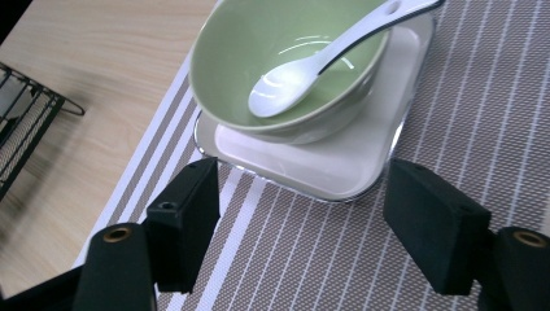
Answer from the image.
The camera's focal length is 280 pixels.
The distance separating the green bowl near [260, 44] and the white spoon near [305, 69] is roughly 4.8cm.
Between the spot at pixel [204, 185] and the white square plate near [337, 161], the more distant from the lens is the white square plate near [337, 161].
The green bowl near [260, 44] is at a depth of 20.9cm.
